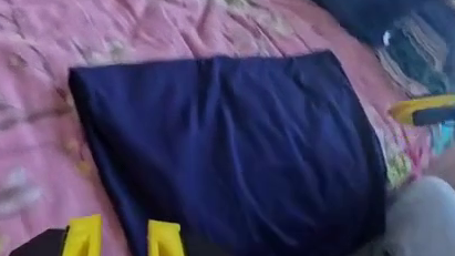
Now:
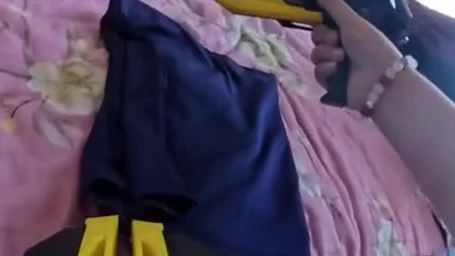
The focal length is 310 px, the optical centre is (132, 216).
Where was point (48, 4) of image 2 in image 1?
[39, 19]
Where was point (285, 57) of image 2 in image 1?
out of view
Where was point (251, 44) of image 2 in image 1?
out of view
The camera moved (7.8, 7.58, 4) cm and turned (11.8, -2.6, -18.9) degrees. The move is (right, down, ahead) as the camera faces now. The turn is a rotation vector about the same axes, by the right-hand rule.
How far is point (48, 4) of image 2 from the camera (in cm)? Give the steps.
In image 1: (39, 19)
Lens distortion: too large to triangulate
Estimated depth ≈ 32.0 cm
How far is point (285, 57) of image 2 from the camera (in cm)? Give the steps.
In image 1: out of view, so can't triangulate
Estimated depth ≈ 50.6 cm
